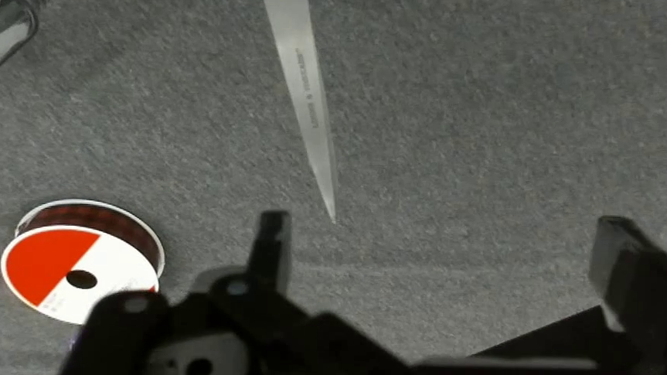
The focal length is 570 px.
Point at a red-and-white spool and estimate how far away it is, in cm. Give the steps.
Pixel: (82, 253)
Opposite edges: (9, 287), (147, 226)
Apparent size = √((147 − 9)² + (287 − 226)²) = 151 px
Physical size ≈ 9.9 cm
Distance = focal length × physical size ÷ apparent size = 570 × 9.9 ÷ 151 = 37.4 cm
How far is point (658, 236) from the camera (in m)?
0.413
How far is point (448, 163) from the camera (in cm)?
36.0
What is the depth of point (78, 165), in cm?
34.9
